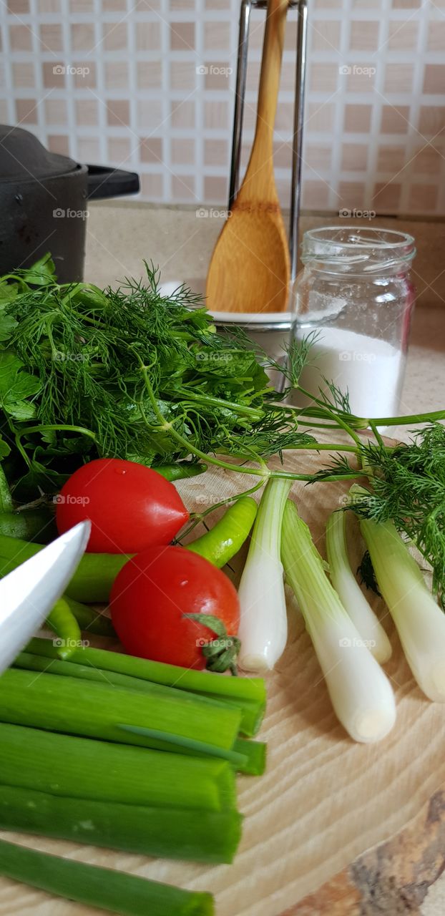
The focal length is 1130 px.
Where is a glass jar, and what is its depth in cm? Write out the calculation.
Position in the image: (356, 314)
Opposite edges: (350, 226), (360, 415)
Size in pixels = √((360 - 350)² + (415 - 226)²) = 189 px
Physical size ≈ 11.0 cm
Depth = focal length · physical size / size in pixels = 1130 · 11.0 / 189 = 65.8 cm
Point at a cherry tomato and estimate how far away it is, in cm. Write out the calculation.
Position in the image: (121, 506)
Opposite edges: (59, 494), (188, 517)
Size in pixels = √((188 - 59)² + (517 - 494)²) = 131 px
Physical size ≈ 5.8 cm
Depth = focal length · physical size / size in pixels = 1130 · 5.8 / 131 = 50.0 cm
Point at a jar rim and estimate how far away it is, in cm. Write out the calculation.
Position in the image: (360, 237)
Opposite edges: (304, 234), (414, 240)
Size in pixels = √((414 - 304)² + (240 - 234)²) = 110 px
Physical size ≈ 6.5 cm
Depth = focal length · physical size / size in pixels = 1130 · 6.5 / 110 = 66.8 cm
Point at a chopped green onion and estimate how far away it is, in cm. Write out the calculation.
Position in the image: (336, 640)
Opposite edges: (287, 502), (378, 740)
Size in pixels = √((378 - 287)² + (740 - 502)²) = 255 px
Physical size ≈ 10.1 cm
Depth = focal length · physical size / size in pixels = 1130 · 10.1 / 255 = 44.8 cm
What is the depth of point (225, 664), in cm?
43.4
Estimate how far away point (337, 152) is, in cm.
83.5
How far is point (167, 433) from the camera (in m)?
0.551
